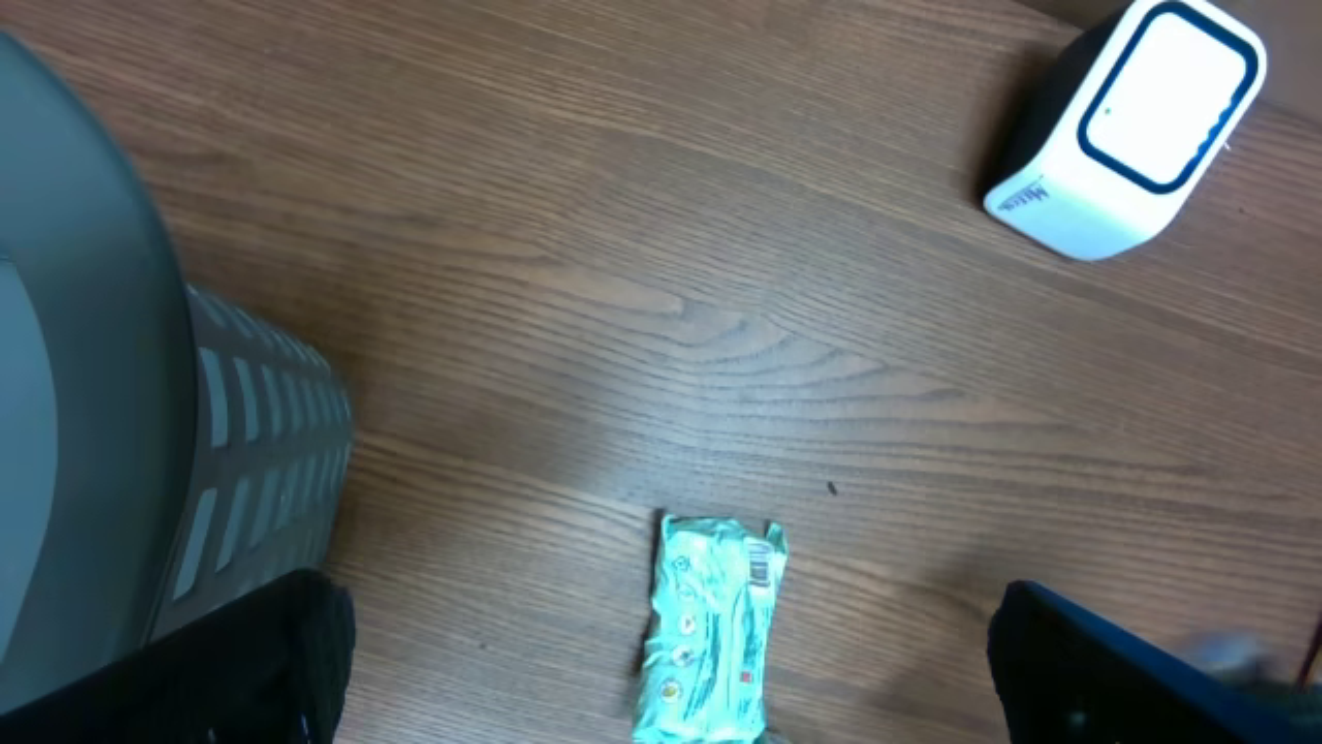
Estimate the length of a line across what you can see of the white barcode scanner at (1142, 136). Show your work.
Actual size ≈ 10.5 cm
Endpoints: (1048, 73), (1201, 175)
Size in the image = √((1201 − 1048)² + (175 − 73)²) = 184 px
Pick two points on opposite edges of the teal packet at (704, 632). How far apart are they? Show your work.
Actual size ≈ 6.4 cm
Endpoints: (652, 626), (767, 640)
Size in the image = √((767 − 652)² + (640 − 626)²) = 116 px
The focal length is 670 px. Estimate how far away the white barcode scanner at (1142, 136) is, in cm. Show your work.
Distance = focal length × actual size ÷ size in the image = 670 × 10.5 ÷ 184 = 38.2 cm
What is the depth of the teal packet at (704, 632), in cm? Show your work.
Distance = focal length × actual size ÷ size in the image = 670 × 6.4 ÷ 116 = 37.0 cm
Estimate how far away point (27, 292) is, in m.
0.100
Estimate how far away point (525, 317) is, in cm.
38.3
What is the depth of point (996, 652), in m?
0.096
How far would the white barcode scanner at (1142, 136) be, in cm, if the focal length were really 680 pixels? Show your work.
Distance = focal length × actual size ÷ size in the image = 680 × 10.5 ÷ 184 = 38.8 cm
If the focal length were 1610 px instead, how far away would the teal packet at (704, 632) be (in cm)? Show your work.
Distance = focal length × actual size ÷ size in the image = 1610 × 6.4 ÷ 116 = 88.8 cm
